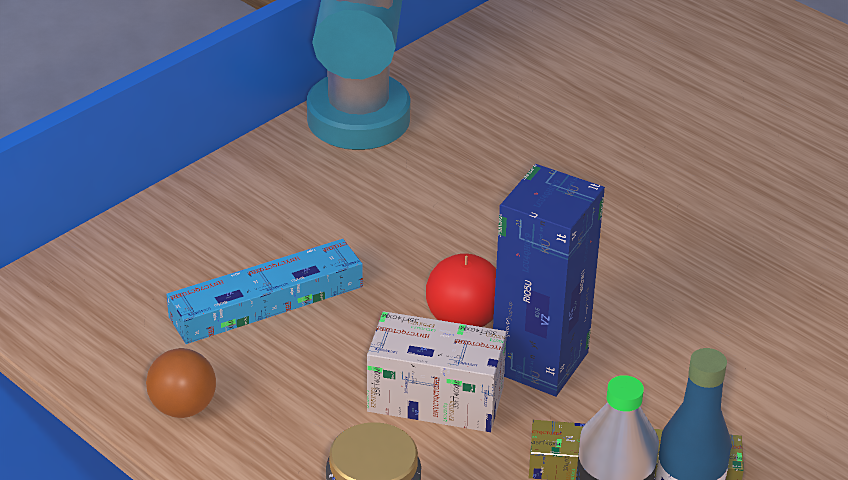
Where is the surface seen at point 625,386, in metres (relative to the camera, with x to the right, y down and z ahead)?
(0.168, 0.122, 1.553)

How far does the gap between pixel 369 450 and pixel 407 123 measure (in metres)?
0.62

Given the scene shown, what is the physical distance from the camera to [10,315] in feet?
6.27

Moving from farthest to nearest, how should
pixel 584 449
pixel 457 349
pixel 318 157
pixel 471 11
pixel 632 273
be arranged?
pixel 471 11, pixel 318 157, pixel 632 273, pixel 457 349, pixel 584 449

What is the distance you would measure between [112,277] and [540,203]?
0.50 meters

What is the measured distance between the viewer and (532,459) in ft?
5.67

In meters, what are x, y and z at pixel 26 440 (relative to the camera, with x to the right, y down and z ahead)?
(-0.455, 0.230, 2.132)

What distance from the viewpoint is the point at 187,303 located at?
188.1cm

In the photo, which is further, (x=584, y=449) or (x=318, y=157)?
(x=318, y=157)

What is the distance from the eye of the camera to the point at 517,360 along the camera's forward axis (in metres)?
1.83

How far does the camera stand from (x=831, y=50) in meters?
2.33

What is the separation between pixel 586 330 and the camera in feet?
6.07

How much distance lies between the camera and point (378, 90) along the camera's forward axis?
212.9 cm

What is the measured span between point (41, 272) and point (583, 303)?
1.905ft

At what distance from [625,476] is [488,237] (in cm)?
50.6

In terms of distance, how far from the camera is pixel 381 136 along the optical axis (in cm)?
213.6

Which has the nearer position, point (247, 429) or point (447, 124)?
point (247, 429)
